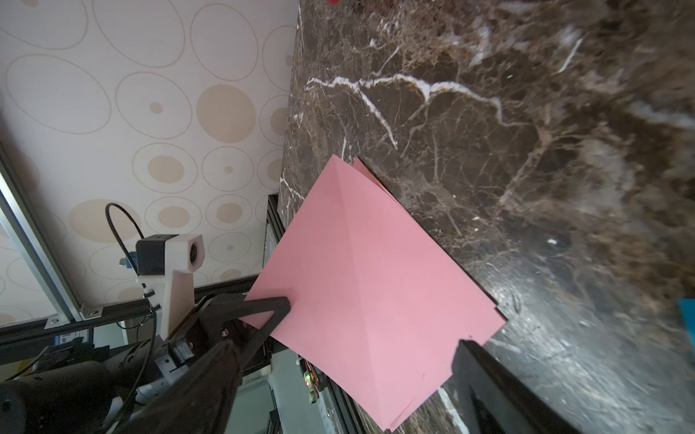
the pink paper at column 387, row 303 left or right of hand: Right
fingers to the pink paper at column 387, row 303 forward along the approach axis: 10.4 centimeters
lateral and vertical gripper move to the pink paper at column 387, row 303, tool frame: Right: 3.7 centimeters; down: 7.8 centimeters
